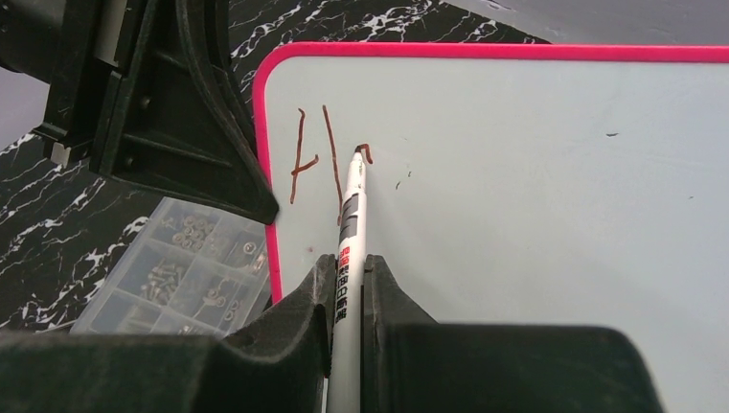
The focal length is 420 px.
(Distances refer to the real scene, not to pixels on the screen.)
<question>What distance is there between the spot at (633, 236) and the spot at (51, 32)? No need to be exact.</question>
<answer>256 millimetres</answer>
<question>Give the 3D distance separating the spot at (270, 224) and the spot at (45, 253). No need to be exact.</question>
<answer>361 millimetres</answer>
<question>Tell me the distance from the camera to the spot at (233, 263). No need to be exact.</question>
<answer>367 millimetres</answer>
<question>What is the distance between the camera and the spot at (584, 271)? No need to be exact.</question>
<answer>189 millimetres</answer>
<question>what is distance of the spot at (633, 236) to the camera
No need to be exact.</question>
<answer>178 millimetres</answer>
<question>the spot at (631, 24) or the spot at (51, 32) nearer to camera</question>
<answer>the spot at (51, 32)</answer>
